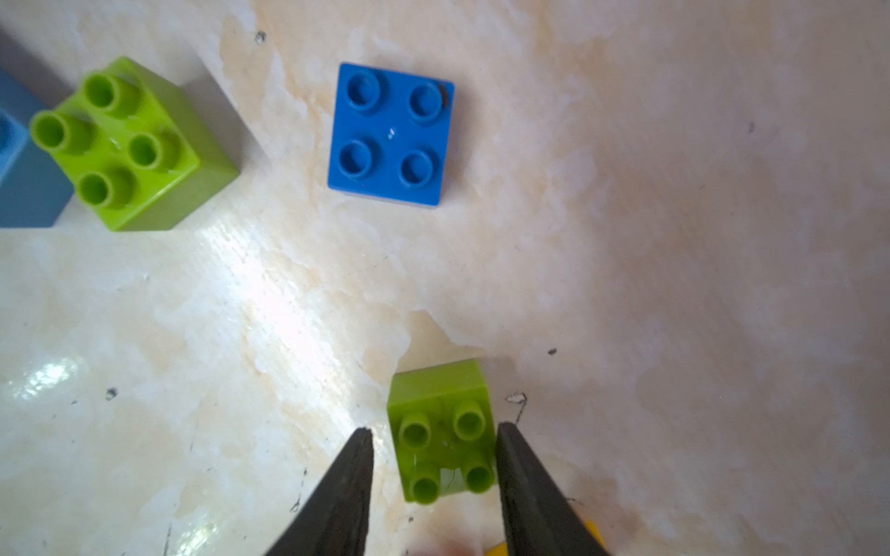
To shift the view from the small blue square brick at pixel (394, 109) toward the lime square brick at pixel (131, 143), should the camera pan right or left?

Left.

To put the lime square brick at pixel (131, 143) at the image centre by sliding the object itself, should it move right or left?

Right.

